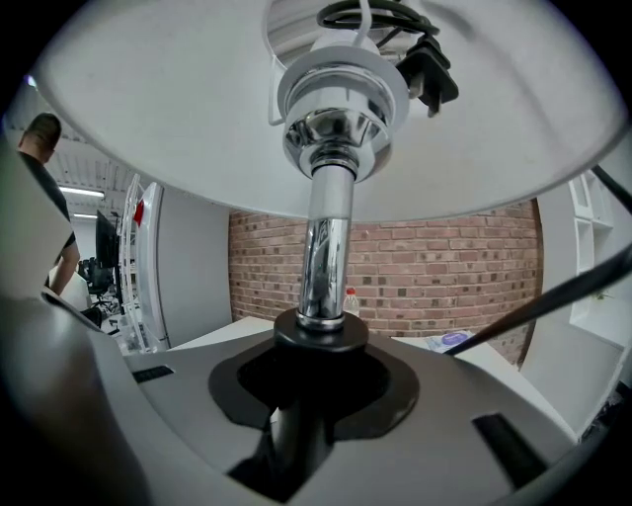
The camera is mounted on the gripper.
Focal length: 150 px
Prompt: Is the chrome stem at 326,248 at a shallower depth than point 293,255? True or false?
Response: True.

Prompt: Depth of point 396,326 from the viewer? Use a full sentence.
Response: The z-distance from the camera to point 396,326 is 67 centimetres.

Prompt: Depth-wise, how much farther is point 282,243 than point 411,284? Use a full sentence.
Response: Depth-wise, point 282,243 exceeds point 411,284 by 25 centimetres.

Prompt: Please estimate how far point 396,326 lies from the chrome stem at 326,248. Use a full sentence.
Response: The distance of point 396,326 from the chrome stem at 326,248 is about 83 centimetres.

